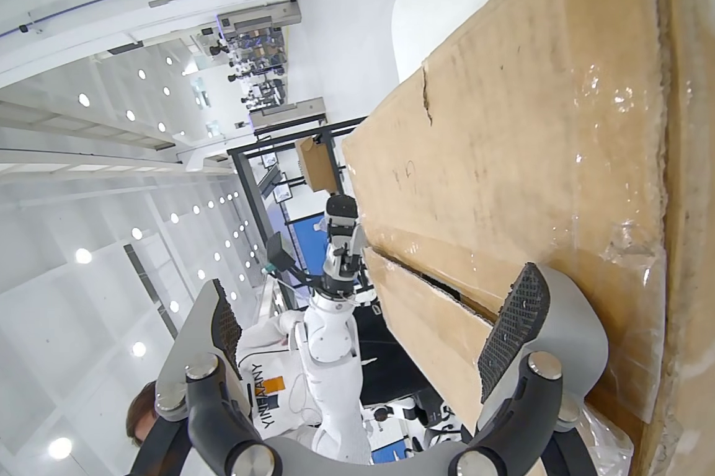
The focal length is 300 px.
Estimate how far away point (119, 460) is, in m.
4.102
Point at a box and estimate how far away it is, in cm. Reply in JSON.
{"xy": [313, 156], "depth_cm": 125.8}
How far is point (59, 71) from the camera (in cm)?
345.2
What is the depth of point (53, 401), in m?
3.361
